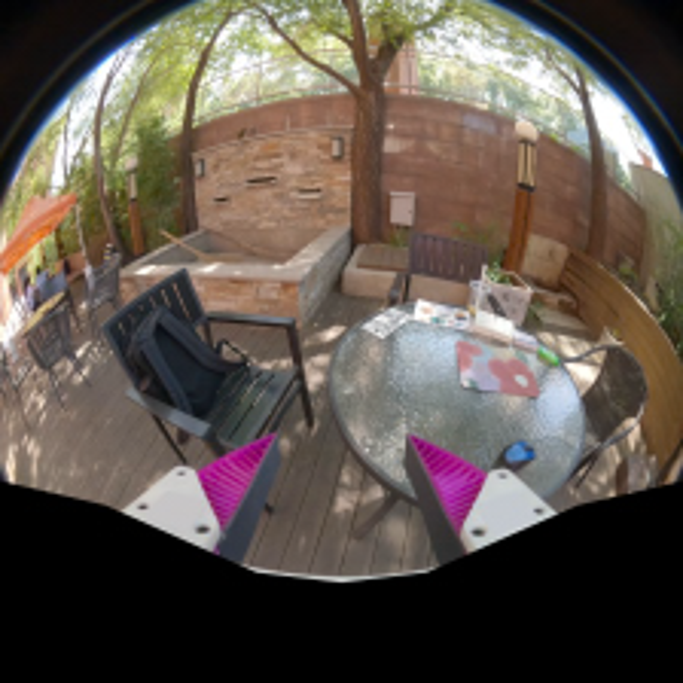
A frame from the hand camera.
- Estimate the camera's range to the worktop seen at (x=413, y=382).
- 63.7 centimeters.
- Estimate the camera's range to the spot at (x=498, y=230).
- 302.0 centimeters.
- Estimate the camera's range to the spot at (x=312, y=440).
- 130.6 centimeters.
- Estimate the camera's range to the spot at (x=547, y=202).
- 247.0 centimeters.
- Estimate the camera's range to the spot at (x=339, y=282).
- 290.7 centimeters.
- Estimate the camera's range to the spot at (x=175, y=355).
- 85.5 centimeters.
